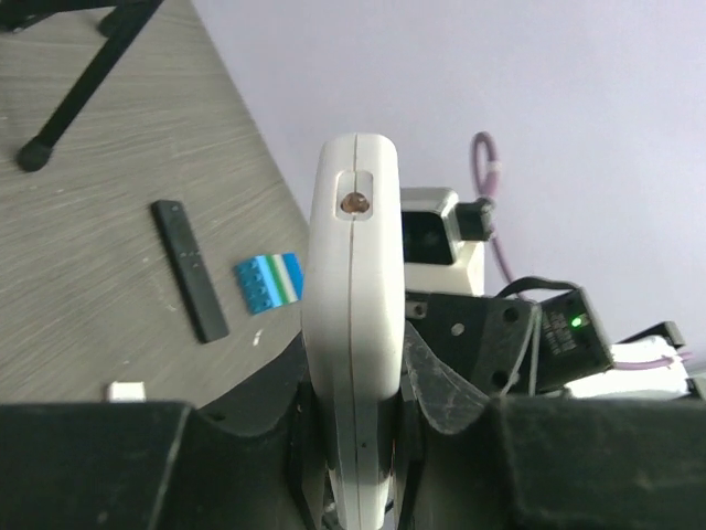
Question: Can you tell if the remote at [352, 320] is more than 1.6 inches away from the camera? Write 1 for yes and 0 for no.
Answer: 1

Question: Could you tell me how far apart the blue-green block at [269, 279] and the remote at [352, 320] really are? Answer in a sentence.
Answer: The estimated distance from the remote at [352, 320] to the blue-green block at [269, 279] is 19.9 inches.

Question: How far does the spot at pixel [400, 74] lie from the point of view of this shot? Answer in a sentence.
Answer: In camera coordinates, the spot at pixel [400, 74] has a depth of 28.3 inches.

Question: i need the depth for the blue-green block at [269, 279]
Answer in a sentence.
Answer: Seen from the camera, the blue-green block at [269, 279] lies at a depth of 22.4 inches.

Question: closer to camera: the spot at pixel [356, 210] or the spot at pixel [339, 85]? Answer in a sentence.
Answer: In the comparison between the spot at pixel [356, 210] and the spot at pixel [339, 85], the closer to the camera is the spot at pixel [356, 210].

